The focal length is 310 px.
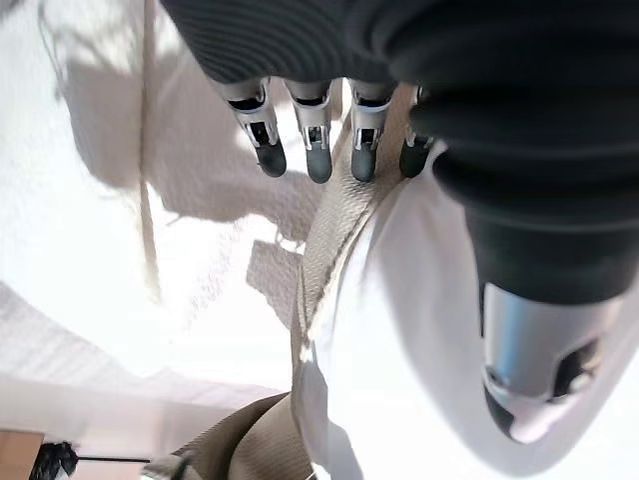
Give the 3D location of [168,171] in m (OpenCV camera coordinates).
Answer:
(-0.154, -0.084, 0.306)

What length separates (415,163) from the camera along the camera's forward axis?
0.465 ft

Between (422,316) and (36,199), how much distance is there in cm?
38.9

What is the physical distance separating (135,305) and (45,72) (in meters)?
0.241

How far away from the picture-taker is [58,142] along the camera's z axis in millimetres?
299

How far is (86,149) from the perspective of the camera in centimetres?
30.1

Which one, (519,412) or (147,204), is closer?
(519,412)

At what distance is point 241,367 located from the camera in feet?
1.379

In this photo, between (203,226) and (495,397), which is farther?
(203,226)

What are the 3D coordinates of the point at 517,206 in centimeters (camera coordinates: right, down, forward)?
(3.4, -0.9, 5.6)

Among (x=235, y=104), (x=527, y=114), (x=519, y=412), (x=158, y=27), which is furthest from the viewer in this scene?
(x=158, y=27)

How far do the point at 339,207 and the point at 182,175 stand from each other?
0.727 ft

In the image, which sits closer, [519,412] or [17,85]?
[519,412]

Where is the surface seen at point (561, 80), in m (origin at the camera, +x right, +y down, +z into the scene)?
(0.033, -0.025, 0.044)

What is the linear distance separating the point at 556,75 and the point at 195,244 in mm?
338

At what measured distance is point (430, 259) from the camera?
145mm

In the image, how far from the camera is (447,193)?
0.221ft

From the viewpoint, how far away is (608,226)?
2.07 inches

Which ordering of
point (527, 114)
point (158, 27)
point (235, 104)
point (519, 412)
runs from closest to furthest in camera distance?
point (527, 114) → point (519, 412) → point (235, 104) → point (158, 27)

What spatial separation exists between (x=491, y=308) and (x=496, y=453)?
0.095 m

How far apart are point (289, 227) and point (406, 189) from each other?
0.206 meters

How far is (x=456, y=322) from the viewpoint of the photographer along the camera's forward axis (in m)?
0.141

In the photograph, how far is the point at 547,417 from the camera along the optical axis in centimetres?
7.5
